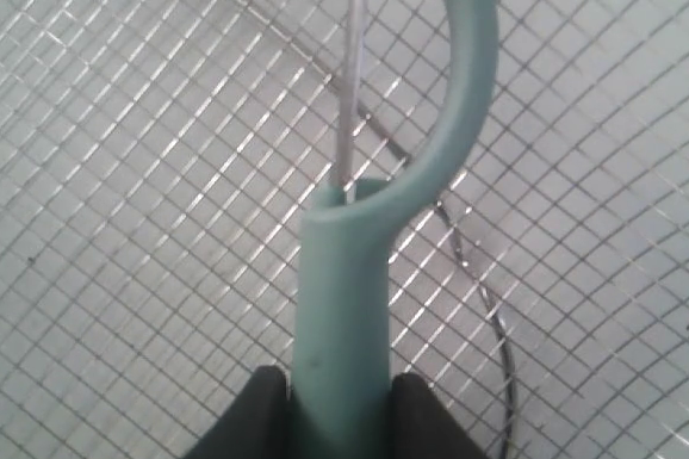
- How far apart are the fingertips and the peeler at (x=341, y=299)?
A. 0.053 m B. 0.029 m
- B. 0.029 m
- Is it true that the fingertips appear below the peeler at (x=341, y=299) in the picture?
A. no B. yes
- B. yes
